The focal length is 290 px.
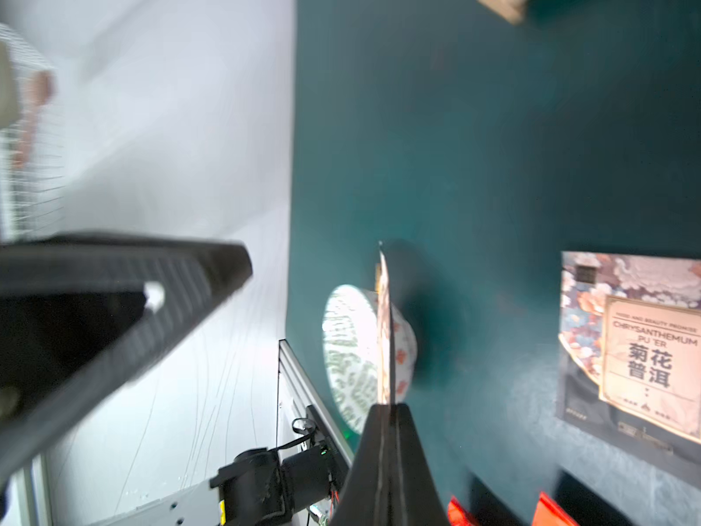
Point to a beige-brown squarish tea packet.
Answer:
(384, 328)

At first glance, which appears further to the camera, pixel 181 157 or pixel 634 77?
pixel 181 157

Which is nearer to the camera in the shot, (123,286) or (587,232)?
(123,286)

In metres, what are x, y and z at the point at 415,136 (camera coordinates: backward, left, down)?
(-0.268, -0.061, -0.110)

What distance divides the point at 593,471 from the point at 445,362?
107 mm

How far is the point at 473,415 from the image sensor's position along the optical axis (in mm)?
212

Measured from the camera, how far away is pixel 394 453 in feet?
0.218

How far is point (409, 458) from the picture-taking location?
0.204 feet

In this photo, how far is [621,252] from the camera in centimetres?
13.3

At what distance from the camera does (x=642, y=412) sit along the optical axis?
12.7 cm

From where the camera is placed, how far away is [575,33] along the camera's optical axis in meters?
0.149

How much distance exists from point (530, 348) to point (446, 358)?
0.074 m

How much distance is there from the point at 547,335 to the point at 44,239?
0.222 metres

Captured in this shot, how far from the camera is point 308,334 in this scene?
1.671 feet

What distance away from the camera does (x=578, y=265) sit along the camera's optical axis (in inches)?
5.90

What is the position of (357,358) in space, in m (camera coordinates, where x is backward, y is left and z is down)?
(-0.292, -0.008, 0.087)

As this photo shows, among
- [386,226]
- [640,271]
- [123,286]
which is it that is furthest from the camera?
[386,226]

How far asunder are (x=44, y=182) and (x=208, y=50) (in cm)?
31.8
